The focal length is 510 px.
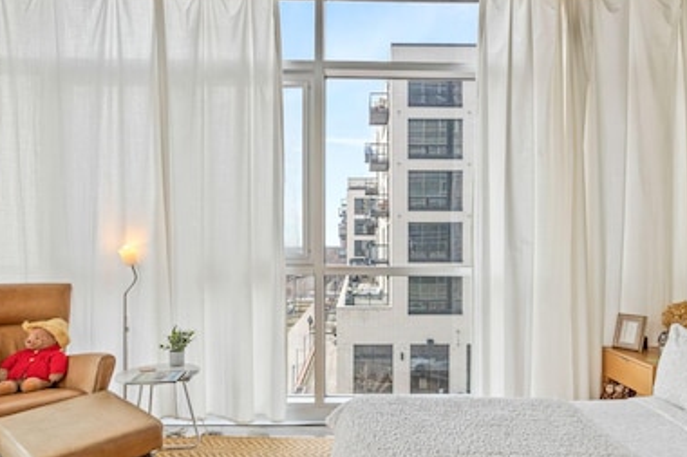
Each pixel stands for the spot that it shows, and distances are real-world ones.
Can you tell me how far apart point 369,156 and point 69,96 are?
1941 mm

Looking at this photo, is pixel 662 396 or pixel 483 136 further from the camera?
pixel 483 136

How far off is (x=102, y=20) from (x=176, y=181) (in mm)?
1099

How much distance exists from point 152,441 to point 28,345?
3.51 feet

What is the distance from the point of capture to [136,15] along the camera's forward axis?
334cm

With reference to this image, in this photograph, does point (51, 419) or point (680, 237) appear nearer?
point (51, 419)

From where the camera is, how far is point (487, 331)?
3206mm

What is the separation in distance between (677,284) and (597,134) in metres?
1.04

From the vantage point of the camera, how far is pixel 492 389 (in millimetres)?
3158

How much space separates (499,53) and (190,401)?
2.94 m

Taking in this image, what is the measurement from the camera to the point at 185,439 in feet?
9.82

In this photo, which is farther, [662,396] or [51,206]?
[51,206]

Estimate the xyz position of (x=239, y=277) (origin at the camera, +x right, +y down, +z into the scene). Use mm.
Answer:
(-652, 315, 3259)

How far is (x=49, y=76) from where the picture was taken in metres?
3.31

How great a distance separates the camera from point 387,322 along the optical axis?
3.52 meters

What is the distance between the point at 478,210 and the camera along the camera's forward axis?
322 cm

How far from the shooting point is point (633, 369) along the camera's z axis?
2704mm

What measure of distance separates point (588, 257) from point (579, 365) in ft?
2.20

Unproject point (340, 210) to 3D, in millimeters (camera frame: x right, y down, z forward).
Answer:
(-11, -118, 3522)

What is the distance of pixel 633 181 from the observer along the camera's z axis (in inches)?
121

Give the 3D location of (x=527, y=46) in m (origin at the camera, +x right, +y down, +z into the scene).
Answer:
(1.15, -1.13, 3.19)
